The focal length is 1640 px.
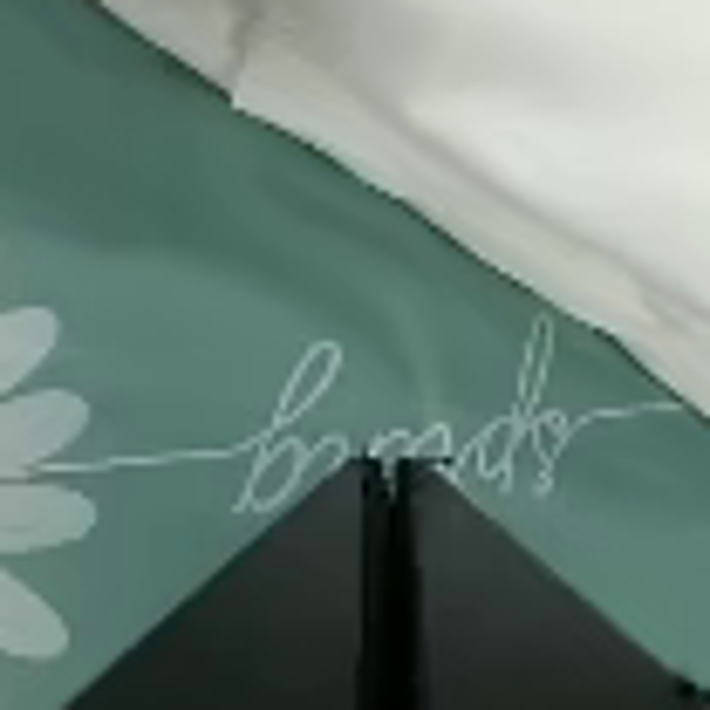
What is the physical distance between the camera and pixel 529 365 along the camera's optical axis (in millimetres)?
405

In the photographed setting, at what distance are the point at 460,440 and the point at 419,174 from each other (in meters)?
0.07

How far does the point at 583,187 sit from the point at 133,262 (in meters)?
0.10

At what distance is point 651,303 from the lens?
1.291 ft

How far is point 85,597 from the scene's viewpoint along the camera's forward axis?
0.34 meters

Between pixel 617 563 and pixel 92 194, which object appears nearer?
pixel 92 194

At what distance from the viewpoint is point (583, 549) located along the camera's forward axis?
16.24 inches

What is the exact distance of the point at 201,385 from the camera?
35.6 centimetres

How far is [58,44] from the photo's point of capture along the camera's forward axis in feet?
1.12

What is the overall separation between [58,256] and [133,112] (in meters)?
0.04

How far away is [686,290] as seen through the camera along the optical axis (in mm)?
375

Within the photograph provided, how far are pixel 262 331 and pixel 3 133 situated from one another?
0.235 ft

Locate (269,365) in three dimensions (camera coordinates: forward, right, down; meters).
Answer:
(0.365, -0.019, 0.002)

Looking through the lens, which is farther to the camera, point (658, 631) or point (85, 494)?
point (658, 631)

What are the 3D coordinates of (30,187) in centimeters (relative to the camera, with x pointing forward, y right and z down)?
(33.6, -6.6, -3.4)

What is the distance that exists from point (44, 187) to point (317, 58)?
6.5 cm

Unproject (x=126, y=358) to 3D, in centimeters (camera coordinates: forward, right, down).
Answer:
(34.6, -4.8, 0.1)

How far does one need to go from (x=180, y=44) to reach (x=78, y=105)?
0.03 meters

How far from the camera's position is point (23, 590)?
332mm

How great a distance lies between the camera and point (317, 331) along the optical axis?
1.222ft
